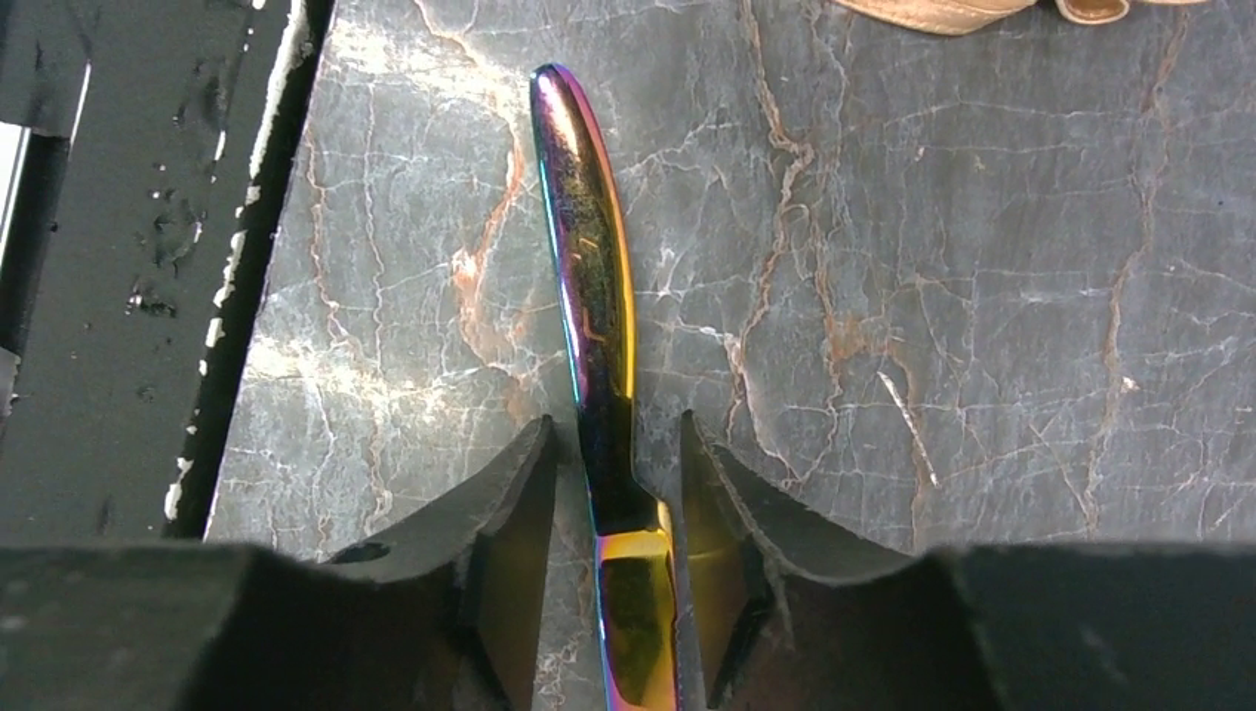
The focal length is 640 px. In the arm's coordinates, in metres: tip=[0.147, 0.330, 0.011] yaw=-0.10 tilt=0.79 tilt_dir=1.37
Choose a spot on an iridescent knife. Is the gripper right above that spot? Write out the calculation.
Iridescent knife: pixel (585, 222)
Going straight down, the gripper lands at: (617, 429)
Gap right in the image ≈ -0.008 m
Gap up in the image ≈ 0.047 m
Image right, in the arm's axes = (cos(yaw), sin(yaw)) = (cos(-0.10), sin(-0.10)) = (0.995, -0.100)
Image up, in the arm's axes = (-sin(yaw), cos(yaw)) = (0.100, 0.995)
Move = gap right × image right + gap up × image up = -0.008 × (0.995, -0.100) + 0.047 × (0.100, 0.995) = (-0.003, 0.048) m
Target = tip + move = (0.147, 0.330) + (-0.003, 0.048) = (0.144, 0.378) m
Length of the move = √((-0.003)² + 0.048²) = 0.048 m
Lined up (within 0.02 m)? 0.048 ≥ 0.02, so no
